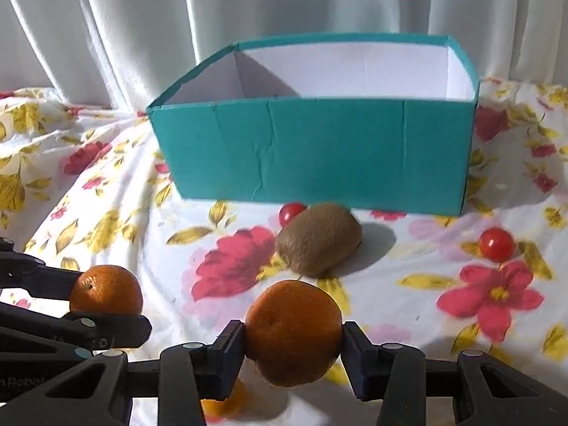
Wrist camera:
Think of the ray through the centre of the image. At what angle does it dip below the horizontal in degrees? 40°
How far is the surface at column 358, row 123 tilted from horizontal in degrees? 90°
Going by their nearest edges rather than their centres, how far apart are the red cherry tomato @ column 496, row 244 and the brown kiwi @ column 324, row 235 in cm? 9.3 centimetres
